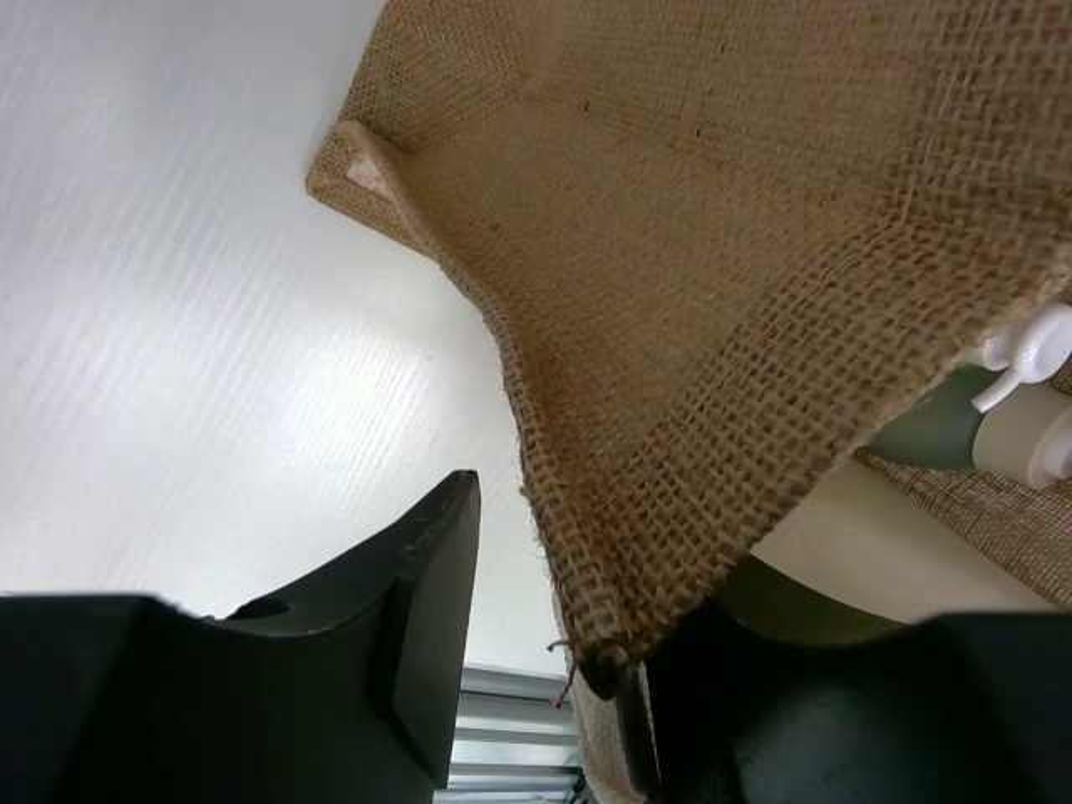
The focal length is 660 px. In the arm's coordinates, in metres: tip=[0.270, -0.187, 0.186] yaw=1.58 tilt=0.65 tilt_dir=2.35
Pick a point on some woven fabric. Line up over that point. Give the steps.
Woven fabric: at (731, 225)
Spot straight below the gripper: (364, 301)
Gap right in the image ≈ 0.023 m
Gap up in the image ≈ 0.061 m
Image right, in the arm's axes = (cos(yaw), sin(yaw)) = (cos(1.58), sin(1.58)) = (-0.009, 1.000)
Image up, in the arm's axes = (-sin(yaw), cos(yaw)) = (-1.000, -0.009)
Move = gap right × image right + gap up × image up = 0.023 × (-0.009, 1.000) + 0.061 × (-1.000, -0.009) = (-0.061, 0.022) m
Target = tip + move = (0.270, -0.187) + (-0.061, 0.022) = (0.209, -0.165) m
Distance to move = √((-0.061)² + 0.022²) = 0.065 m
Lined up already (within 0.02 m)? 0.065 ≥ 0.02, so no
